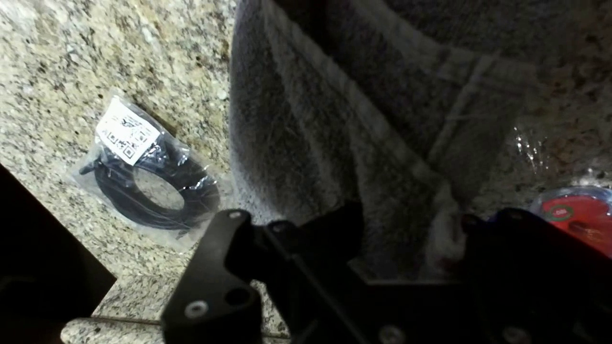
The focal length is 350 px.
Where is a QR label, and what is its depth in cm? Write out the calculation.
Location: (126, 133)
Opposite edges: (103, 115), (146, 150)
Span in the image = √((146 - 103)² + (150 - 115)²) = 55 px
Physical span ≈ 5.3 cm
Distance from the camera = focal length · physical span / span in the image = 350 · 5.3 / 55 = 33.7 cm
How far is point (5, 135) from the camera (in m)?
0.43
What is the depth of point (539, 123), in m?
0.27
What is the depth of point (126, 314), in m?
0.53
